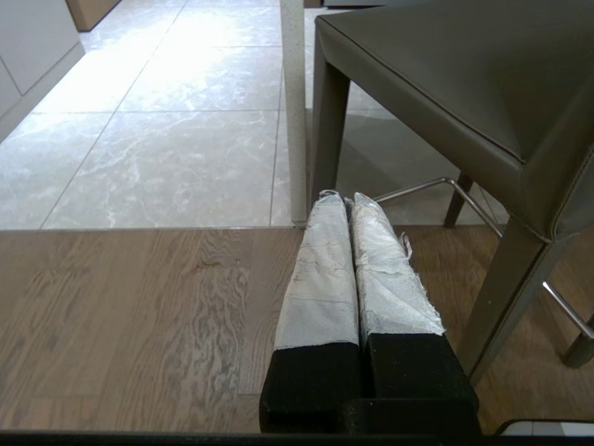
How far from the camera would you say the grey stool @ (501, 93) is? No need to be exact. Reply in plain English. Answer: Seen from the camera, the grey stool @ (501, 93) lies at a depth of 0.4 m.
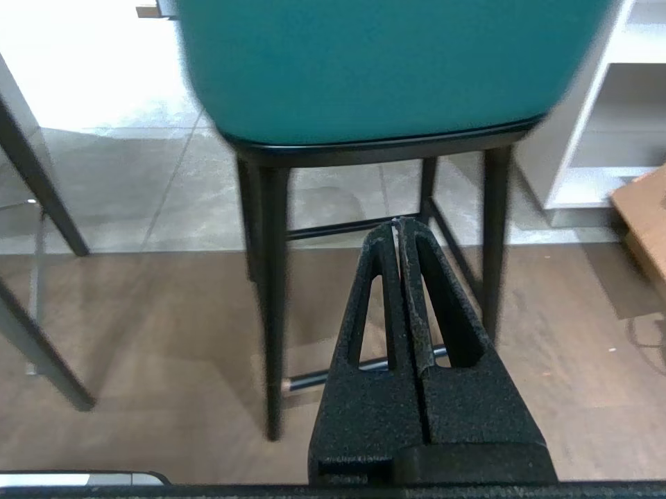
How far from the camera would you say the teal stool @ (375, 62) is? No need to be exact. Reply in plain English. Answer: Seen from the camera, the teal stool @ (375, 62) lies at a depth of 0.3 m.
